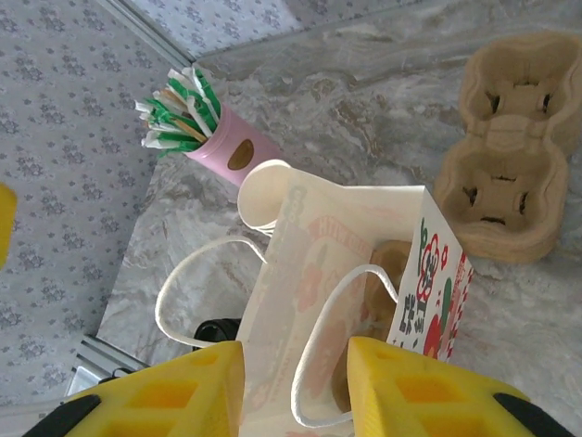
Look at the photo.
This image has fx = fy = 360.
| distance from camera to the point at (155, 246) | 0.78 metres |
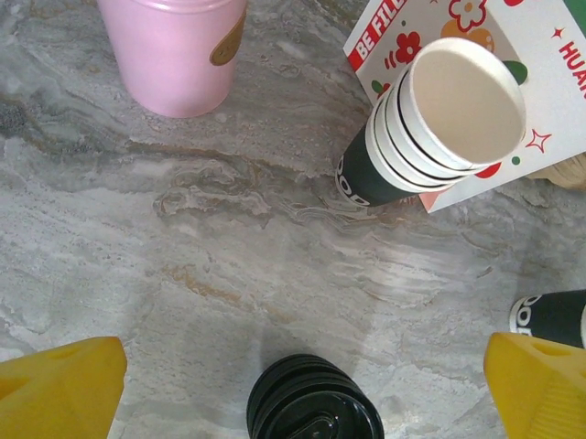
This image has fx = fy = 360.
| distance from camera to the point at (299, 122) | 0.37 metres |
